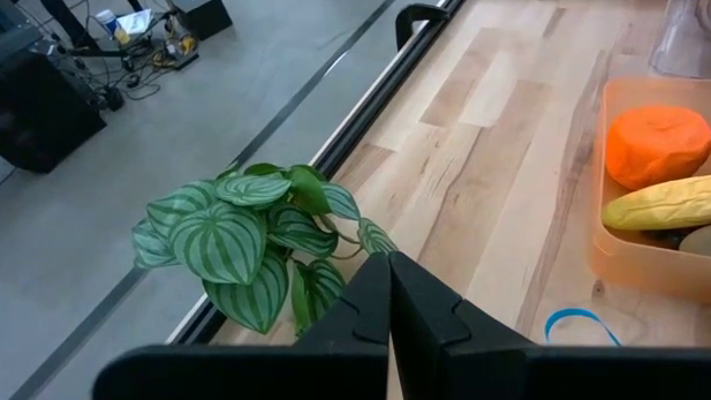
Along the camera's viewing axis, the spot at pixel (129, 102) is 2.45 m out.
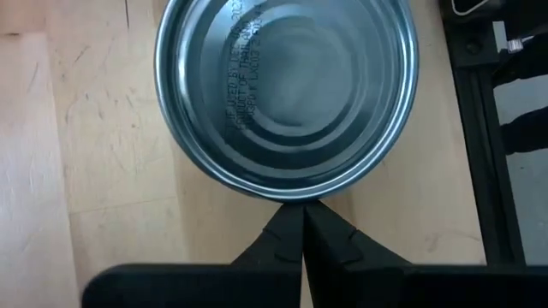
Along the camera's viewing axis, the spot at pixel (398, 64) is 0.10 m out.
